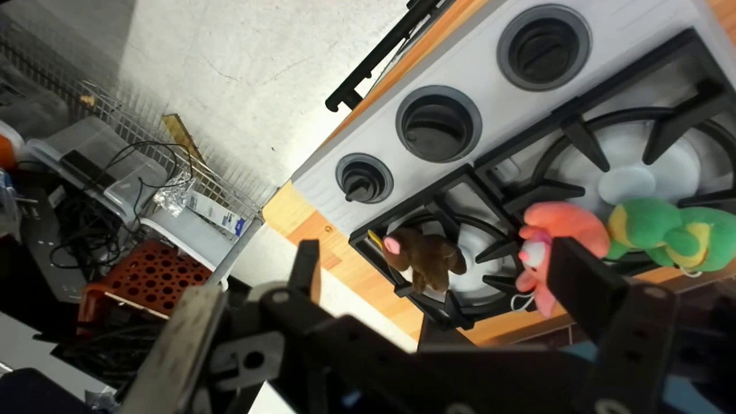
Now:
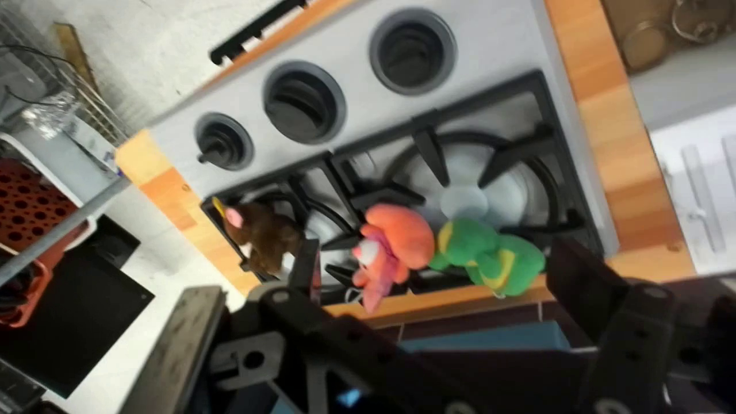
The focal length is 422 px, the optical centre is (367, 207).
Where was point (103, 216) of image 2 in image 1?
[229, 275]
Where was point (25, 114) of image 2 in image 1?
[156, 198]
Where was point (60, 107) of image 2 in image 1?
[180, 185]
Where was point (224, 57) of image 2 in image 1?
[340, 104]
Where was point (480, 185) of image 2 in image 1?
[646, 161]
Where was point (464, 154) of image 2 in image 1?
[619, 134]
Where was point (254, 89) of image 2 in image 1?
[388, 122]
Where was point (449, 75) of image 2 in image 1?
[587, 60]
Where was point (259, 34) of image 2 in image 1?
[369, 74]
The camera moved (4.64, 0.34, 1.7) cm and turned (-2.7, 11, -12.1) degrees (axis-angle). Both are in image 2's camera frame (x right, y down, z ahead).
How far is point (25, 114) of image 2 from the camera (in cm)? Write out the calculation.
In image 1: (156, 198)
Lens distortion: small
With the camera's turn undone = (156, 198) rotated by (2.7, -11, 12.1) degrees = (52, 117)
Shift in x = 52 - 25 = 27 px
Pixels from centre = 52 - 367 = -315 px
Depth = (focal length · move right - pixels from centre · move ahead) / shift = (422 · 4.64 - (-315) · 1.7) / 27 = (1958.08 - (-535.5)) / 27 = 2493.58 / 27 = 92.4 cm
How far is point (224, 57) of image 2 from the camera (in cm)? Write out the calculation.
In image 1: (340, 104)
Lens distortion: small
With the camera's turn undone = (340, 104) rotated by (2.7, -11, 12.1) degrees = (282, 67)
Shift in x = 282 - 224 = 58 px
Pixels from centre = 282 - 367 = -85 px
Depth = (focal length · move right - pixels from centre · move ahead) / shift = (422 · 4.64 - (-85) · 1.7) / 58 = (1958.08 - (-144.5)) / 58 = 2102.58 / 58 = 36.3 cm
